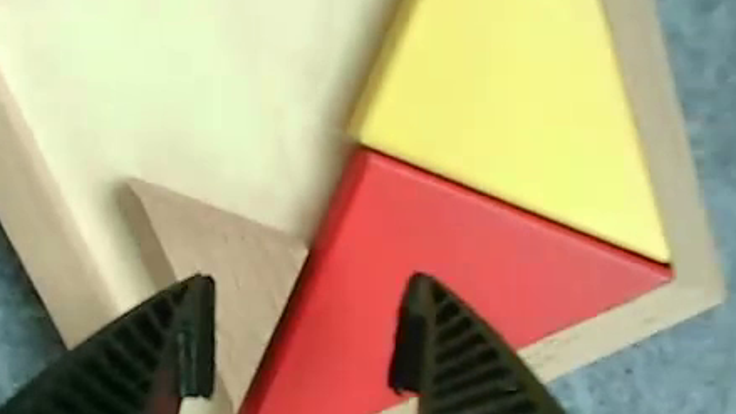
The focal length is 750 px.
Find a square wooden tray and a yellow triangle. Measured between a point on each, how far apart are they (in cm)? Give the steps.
Square wooden tray: pixel (160, 12), depth ≈ 13.2 cm
Yellow triangle: pixel (495, 93), depth ≈ 13.5 cm
Offset in the image plane ≈ 6.1 cm
Depth offset = 13.5 − 13.2 = 0.3 cm
Distance = √(offset in the image plane² + depth offset²) = √(6.1² + 0.3²) = 6.1 cm
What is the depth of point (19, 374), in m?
0.146
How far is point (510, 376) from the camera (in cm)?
9.7
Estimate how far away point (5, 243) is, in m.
0.141
